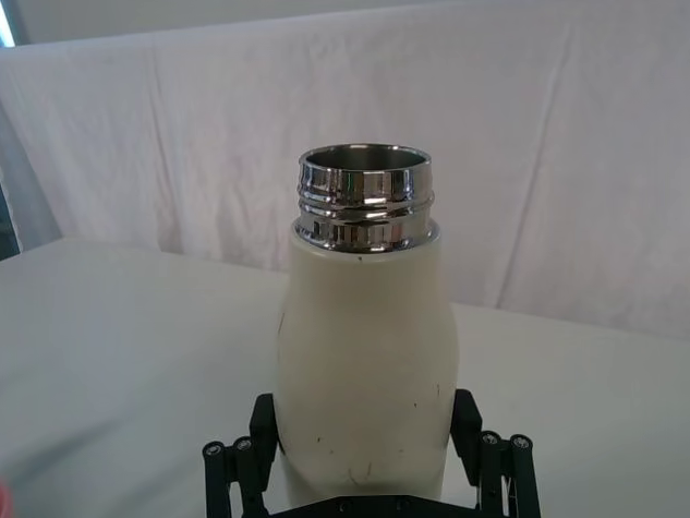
Q1. What's the camera depth reading for the thermos, in cm?
A1. 12.7 centimetres

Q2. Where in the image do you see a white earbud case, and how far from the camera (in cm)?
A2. not in the image

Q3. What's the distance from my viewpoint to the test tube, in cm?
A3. no test tube in view

